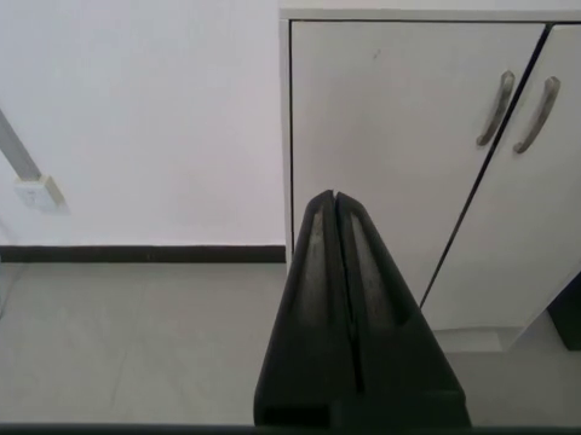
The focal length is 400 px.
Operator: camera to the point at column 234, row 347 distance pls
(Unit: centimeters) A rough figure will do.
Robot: About 109 cm from the camera.
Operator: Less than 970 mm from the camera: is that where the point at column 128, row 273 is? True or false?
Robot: false
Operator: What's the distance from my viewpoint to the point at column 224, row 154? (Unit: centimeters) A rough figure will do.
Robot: Close to 95 cm.
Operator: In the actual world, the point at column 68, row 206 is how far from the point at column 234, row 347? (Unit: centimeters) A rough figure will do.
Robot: I'd say 59 cm.
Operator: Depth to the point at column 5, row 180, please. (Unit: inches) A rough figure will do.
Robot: Its depth is about 40 in.
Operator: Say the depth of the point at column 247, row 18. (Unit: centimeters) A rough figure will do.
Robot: 73 cm or so.
